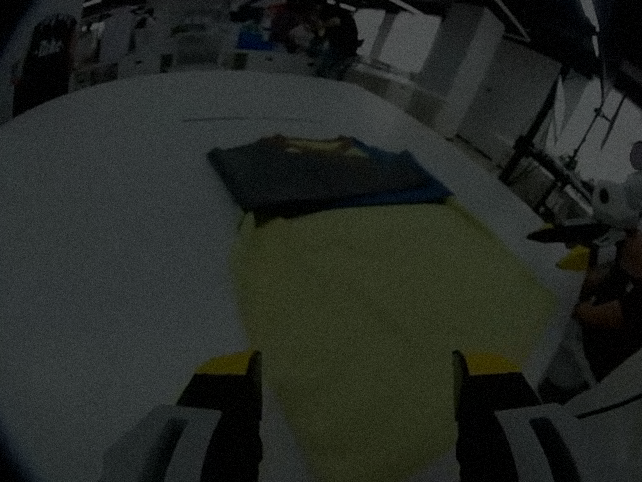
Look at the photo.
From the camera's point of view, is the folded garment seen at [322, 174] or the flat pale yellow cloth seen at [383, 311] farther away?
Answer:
The folded garment.
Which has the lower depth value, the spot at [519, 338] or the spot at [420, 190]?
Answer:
The spot at [519, 338].
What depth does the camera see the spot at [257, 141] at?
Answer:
Roughly 36 cm.
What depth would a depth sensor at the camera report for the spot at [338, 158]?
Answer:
Roughly 37 cm.
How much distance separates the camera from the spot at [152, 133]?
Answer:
Roughly 33 cm.
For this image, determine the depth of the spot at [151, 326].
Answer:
Roughly 15 cm.
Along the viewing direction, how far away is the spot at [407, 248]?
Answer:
Roughly 27 cm.
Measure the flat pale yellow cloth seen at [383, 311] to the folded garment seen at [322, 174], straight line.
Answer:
Roughly 19 cm.
